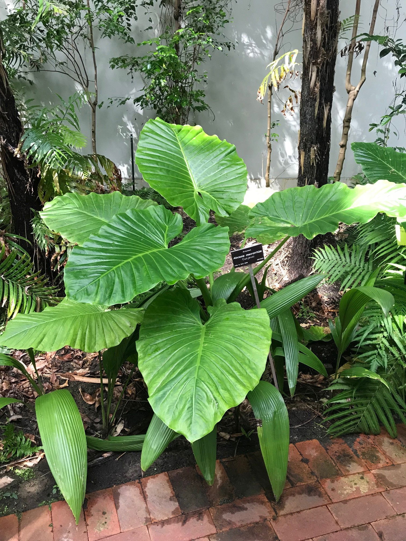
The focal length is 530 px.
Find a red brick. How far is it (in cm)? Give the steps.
Position in the image: (361, 511)
Edges: (332, 514), (391, 506)
Span in pixels = √((391 − 332)² + (514 − 506)²) = 60 px
Physical span ≈ 18.8 cm
Distance = focal length × physical span / span in pixels = 530 × 18.8 / 60 = 166.1 cm
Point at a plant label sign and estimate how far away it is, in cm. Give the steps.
Position in the image: (248, 255)
Edges: (232, 259), (263, 251)
Span in pixels = √((263 − 232)² + (259 − 251)²) = 32 px
Physical span ≈ 10.7 cm
Distance = focal length × physical span / span in pixels = 530 × 10.7 / 32 = 177.2 cm
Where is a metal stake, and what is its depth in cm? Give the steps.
Position in the image: (258, 307)
Edges: (249, 264), (278, 390)
Span in pixels = √((278 − 249)² + (390 − 264)²) = 129 px
Physical span ≈ 45.6 cm
Distance = focal length × physical span / span in pixels = 530 × 45.6 / 129 = 187.3 cm
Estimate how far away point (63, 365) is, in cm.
229.6
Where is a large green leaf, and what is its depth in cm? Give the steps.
Position in the image: (141, 255)
Edges: (64, 276), (227, 234)
Span in pixels = √((227 − 64)² + (276 − 234)²) = 168 px
Physical span ≈ 46.4 cm
Distance = focal length × physical span / span in pixels = 530 × 46.4 / 168 = 146.4 cm
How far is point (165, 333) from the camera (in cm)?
157.6
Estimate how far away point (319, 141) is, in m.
2.575
